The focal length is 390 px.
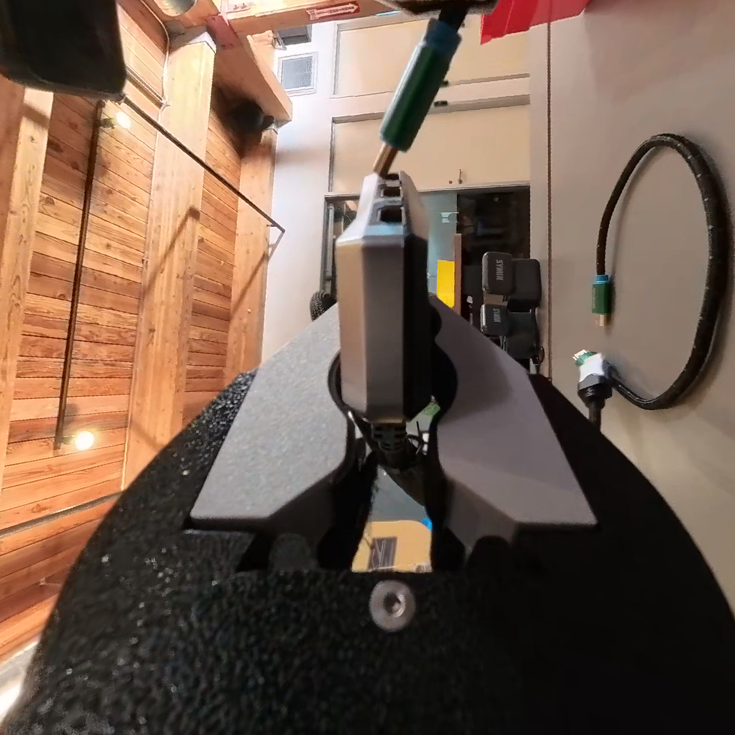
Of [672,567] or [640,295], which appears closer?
[672,567]

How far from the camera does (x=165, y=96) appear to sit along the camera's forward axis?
10.762 feet

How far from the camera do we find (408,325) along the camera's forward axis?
0.228 feet

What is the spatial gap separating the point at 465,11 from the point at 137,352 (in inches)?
144.51

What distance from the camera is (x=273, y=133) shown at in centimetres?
441.5

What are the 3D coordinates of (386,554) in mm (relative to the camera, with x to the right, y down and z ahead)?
(30, 258, 570)

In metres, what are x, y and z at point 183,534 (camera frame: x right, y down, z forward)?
(-0.028, 0.026, 0.065)

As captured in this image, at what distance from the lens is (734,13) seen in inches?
5.95

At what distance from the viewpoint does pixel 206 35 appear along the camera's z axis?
10.541ft

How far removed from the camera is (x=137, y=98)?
306.0 centimetres

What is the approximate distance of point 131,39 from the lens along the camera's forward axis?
2961 mm

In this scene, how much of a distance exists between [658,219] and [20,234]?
2738 millimetres

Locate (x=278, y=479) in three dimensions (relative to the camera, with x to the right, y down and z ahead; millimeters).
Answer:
(-15, 19, 72)

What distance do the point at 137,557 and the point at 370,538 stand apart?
0.58 metres

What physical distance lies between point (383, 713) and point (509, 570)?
2.5 cm

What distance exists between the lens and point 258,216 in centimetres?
439.0

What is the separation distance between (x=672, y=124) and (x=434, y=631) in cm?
28.8

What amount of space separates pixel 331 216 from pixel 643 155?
176.32 inches

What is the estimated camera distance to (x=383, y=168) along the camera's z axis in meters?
0.11

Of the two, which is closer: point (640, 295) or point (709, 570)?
point (709, 570)
